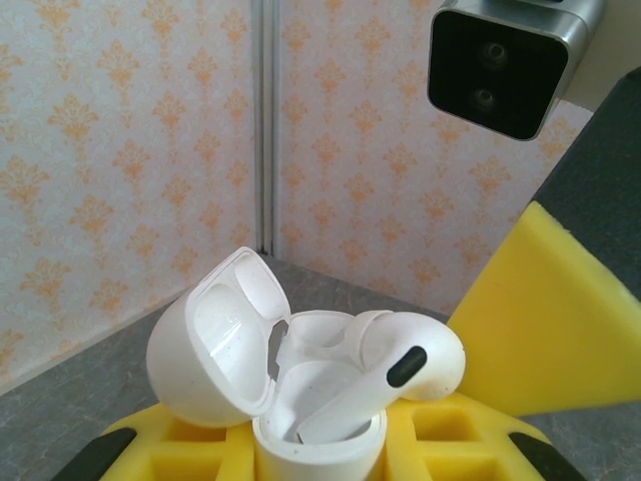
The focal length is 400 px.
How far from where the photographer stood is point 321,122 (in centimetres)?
70.6

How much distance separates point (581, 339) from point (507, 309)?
0.038ft

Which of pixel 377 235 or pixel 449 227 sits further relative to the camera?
pixel 377 235

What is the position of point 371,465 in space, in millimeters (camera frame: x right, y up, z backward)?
(8, -32, -56)

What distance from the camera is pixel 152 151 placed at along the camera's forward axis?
1.896 ft

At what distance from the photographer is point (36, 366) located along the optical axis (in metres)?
0.501

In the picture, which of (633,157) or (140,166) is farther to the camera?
(140,166)

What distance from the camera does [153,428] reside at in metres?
0.064

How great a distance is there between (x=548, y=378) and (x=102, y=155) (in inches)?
22.37

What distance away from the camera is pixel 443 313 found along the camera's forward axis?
27.50 inches

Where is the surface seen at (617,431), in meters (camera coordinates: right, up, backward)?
(0.336, -0.211, -0.435)

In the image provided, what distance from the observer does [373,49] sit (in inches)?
24.26

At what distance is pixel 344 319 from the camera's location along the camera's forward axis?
10.3cm

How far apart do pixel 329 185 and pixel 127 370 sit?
1.471ft

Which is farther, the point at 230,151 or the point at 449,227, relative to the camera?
the point at 230,151

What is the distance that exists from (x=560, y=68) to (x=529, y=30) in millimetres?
14

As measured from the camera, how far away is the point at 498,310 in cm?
6.9

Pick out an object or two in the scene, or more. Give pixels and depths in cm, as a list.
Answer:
- white earbud (401, 366): 6.0 cm
